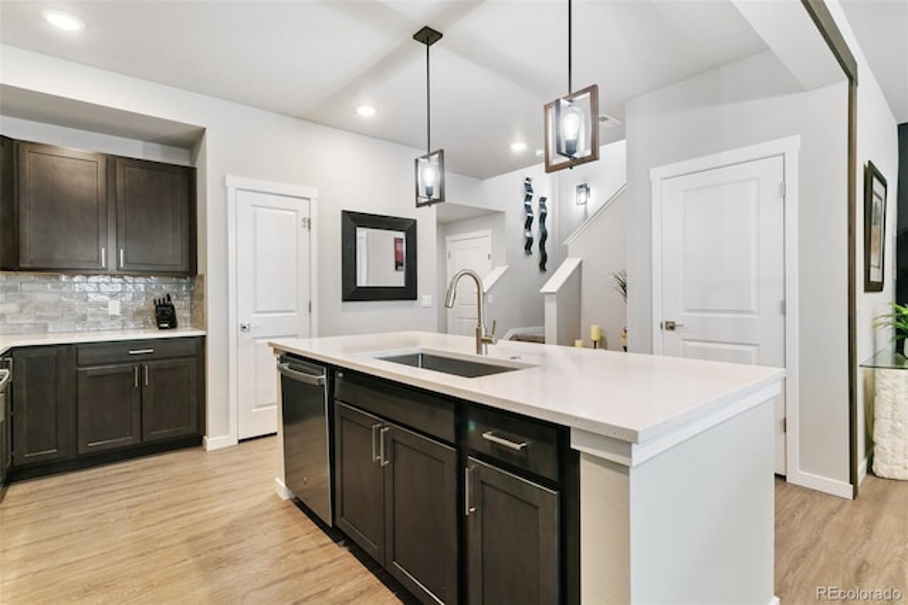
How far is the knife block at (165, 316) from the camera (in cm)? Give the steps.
Endpoints: (162, 298), (162, 330)
Physical span ≈ 25.1 cm
Span in pixels = 330 - 298 = 32 px
Focal length ≈ 470 px
Distance = focal length · physical span / span in pixels = 470 · 25.1 / 32 = 368.7 cm
